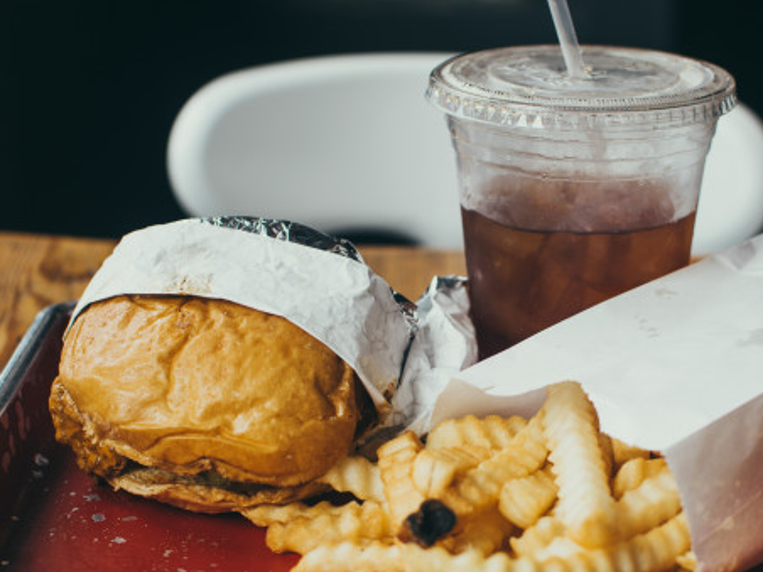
Question: What distance is the burger from the camera at in inches? Leave out the unit.
Answer: 18.4

Question: Say how far the burger seen at column 205, row 400 is from the crumpled foil wrapper seen at column 308, row 301. (Unit: inches) Leave out the unit.
Answer: 2.0

Question: Let me know the depth of the spot at column 547, row 287. (Unit: inches) Leave out the unit.
Answer: 21.7

Question: What's the z-distance of the plastic cup from the camera in inches? Leave out the unit.
Answer: 21.1

Question: Please determine how far apart the spot at column 679, row 410 and the plastic cup seen at column 573, row 174 are. (Unit: inches) Leave out the unit.
Answer: 4.4

Question: Let me know the depth of the crumpled foil wrapper seen at column 308, row 301. (Unit: inches) Leave out the unit.
Answer: 19.5

